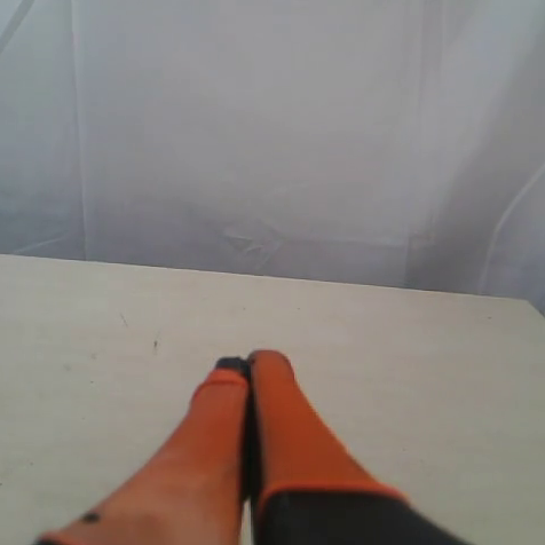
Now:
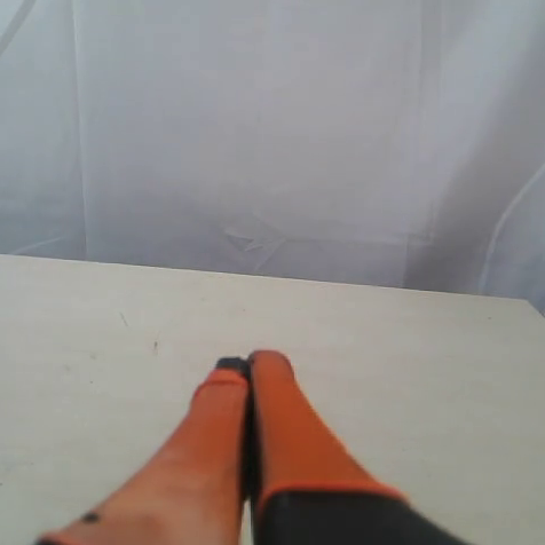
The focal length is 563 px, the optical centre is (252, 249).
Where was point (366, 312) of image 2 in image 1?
[367, 311]
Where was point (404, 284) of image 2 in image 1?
[405, 284]
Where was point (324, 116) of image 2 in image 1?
[324, 116]
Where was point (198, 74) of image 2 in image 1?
[198, 74]
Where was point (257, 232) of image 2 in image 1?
[256, 233]
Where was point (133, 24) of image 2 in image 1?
[132, 24]
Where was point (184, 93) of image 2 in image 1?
[184, 93]
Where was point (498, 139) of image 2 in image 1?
[498, 139]
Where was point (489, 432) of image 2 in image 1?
[490, 431]
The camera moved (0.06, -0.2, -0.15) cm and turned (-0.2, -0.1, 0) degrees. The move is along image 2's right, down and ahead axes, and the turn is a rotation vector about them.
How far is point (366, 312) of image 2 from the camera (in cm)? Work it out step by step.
In image 1: (367, 311)
Lens distortion: small
Corrected for the turn = (367, 311) rotated by (0.2, 0.1, 0) degrees = (368, 309)
Disparity in y = 309 − 312 = -3 px, too small to triangulate
Depth by eye ≈ 66.9 cm
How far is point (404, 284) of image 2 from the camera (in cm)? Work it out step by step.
In image 1: (405, 284)
Lens distortion: small
Corrected for the turn = (405, 284) rotated by (0.2, 0.1, 0) degrees = (406, 282)
Disparity in x = 406 − 404 = 2 px, too small to triangulate
Depth by eye ≈ 87.7 cm
